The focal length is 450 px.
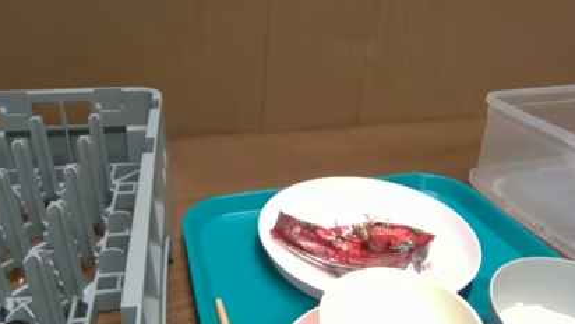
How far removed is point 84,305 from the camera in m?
0.31

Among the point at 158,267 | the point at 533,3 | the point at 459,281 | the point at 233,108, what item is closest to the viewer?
the point at 158,267

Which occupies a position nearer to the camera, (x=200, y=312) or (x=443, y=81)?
(x=200, y=312)

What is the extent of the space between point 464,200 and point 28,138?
1.484 feet

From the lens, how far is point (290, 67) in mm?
609

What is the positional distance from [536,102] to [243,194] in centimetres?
33.4

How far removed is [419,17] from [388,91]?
0.10 m

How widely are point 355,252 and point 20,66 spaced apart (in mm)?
433

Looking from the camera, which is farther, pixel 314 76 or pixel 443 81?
pixel 443 81

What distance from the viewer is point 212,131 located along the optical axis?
61.7 cm

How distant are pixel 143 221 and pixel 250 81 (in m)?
0.38

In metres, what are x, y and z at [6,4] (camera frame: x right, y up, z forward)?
(-0.307, 0.171, 0.480)

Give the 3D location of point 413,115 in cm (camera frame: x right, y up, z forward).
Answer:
(18.9, 7.0, 70.3)

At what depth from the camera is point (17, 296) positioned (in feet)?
1.00

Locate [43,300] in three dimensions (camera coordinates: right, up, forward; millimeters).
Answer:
(-137, -78, 241)

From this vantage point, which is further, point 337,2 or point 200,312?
point 337,2

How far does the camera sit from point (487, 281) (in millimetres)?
376

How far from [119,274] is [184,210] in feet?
0.42

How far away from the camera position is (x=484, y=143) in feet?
1.65

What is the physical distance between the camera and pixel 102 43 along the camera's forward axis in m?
0.53

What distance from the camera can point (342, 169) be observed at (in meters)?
0.55

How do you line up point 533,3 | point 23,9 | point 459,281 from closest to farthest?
1. point 459,281
2. point 23,9
3. point 533,3

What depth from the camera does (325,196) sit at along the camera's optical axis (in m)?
0.46
